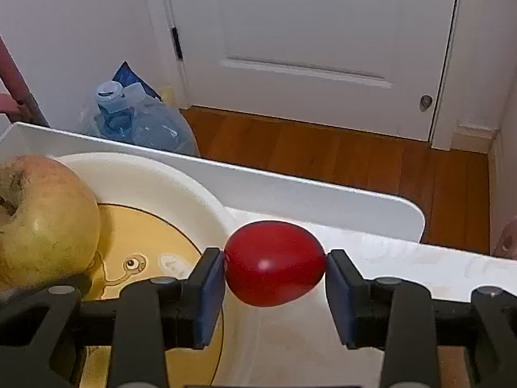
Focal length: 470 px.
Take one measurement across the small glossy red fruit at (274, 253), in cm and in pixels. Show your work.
Actual size ~ 2.6 cm
Endpoints: (273, 220), (276, 305)
Apparent size = sqrt((276 - 273)**2 + (305 - 220)**2) = 85 px
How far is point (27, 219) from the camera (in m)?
0.20
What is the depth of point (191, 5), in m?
1.22
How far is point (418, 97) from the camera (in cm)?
122.4
